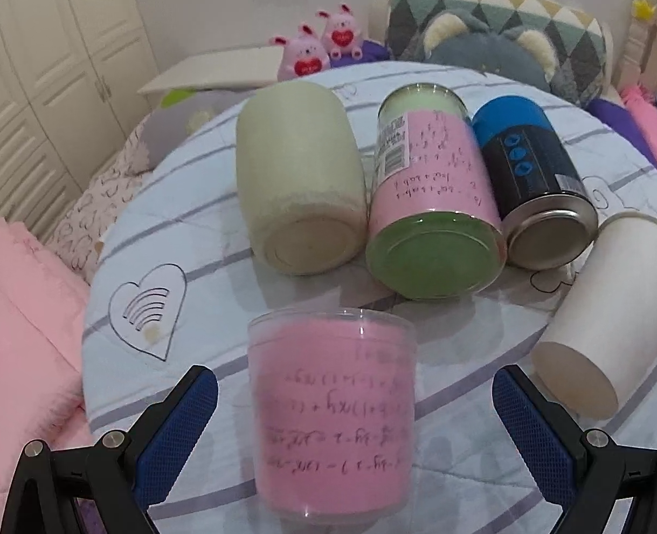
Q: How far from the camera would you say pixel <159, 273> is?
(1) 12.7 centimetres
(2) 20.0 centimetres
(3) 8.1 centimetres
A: (2) 20.0 centimetres
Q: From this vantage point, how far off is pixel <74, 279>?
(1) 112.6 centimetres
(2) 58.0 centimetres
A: (2) 58.0 centimetres
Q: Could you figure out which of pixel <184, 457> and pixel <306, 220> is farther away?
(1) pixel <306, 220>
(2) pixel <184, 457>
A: (1) pixel <306, 220>
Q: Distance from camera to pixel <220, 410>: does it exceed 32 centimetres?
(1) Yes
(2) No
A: (2) No
